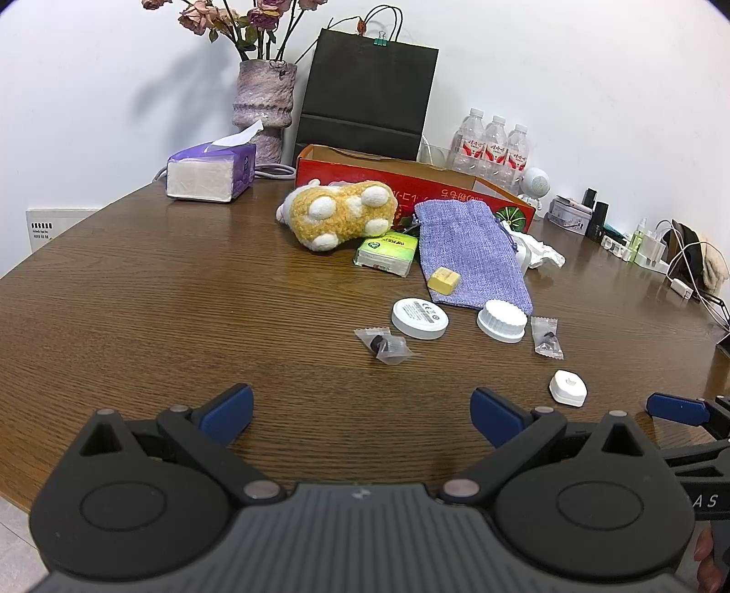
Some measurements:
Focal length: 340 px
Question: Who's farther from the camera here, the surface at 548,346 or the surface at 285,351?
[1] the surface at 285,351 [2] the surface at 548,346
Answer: 2

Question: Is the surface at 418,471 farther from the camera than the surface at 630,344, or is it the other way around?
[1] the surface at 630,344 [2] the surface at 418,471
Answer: 1

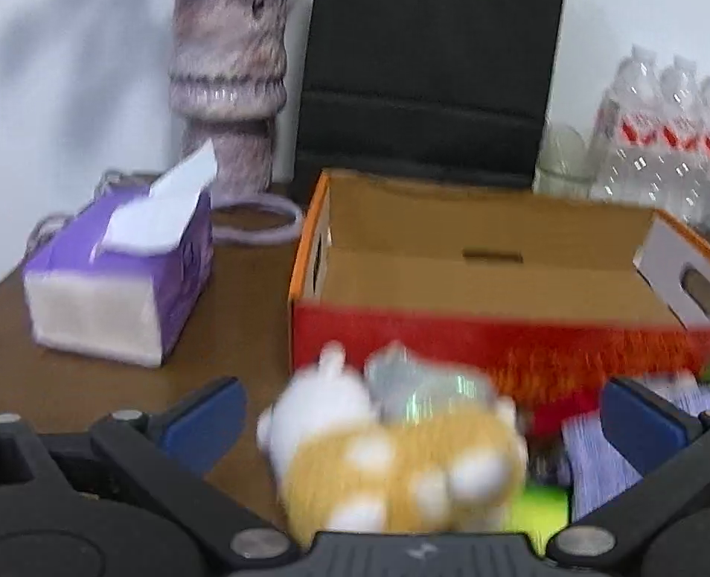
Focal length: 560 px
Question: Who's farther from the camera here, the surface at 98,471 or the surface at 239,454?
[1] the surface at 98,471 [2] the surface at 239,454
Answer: 2

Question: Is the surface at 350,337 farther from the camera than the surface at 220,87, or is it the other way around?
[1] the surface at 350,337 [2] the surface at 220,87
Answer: 2

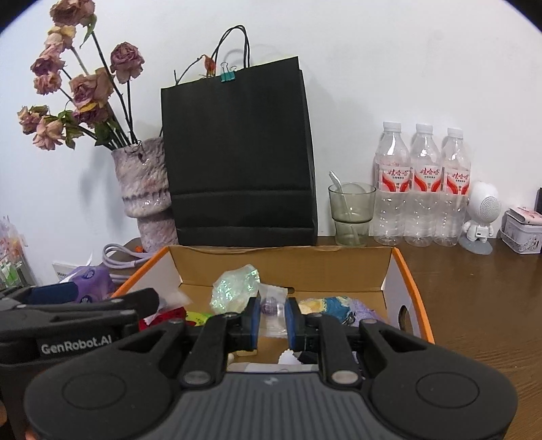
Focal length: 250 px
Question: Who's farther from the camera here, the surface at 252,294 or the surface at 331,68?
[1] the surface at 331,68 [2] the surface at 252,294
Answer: 1

